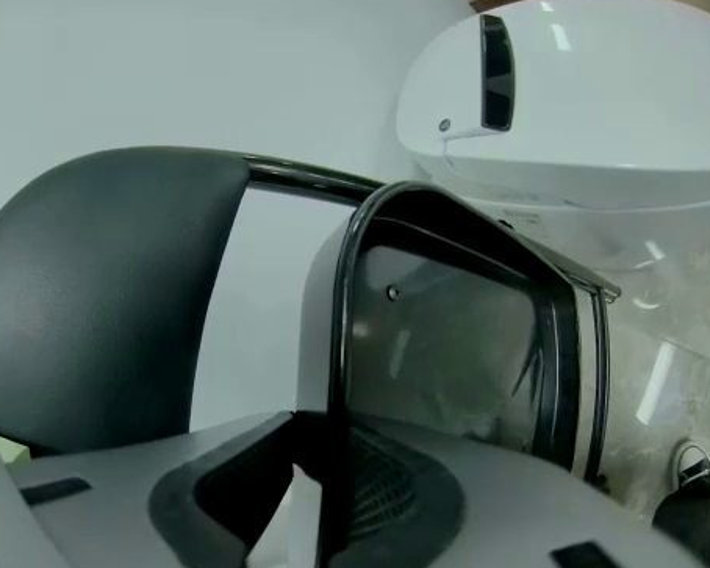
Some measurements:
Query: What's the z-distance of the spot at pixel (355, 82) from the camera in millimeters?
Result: 498 mm.
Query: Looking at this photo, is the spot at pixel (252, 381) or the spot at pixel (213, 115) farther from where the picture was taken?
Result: The spot at pixel (252, 381).
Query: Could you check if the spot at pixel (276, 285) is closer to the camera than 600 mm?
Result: Yep.
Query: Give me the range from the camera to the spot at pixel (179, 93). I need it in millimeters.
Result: 299 mm.
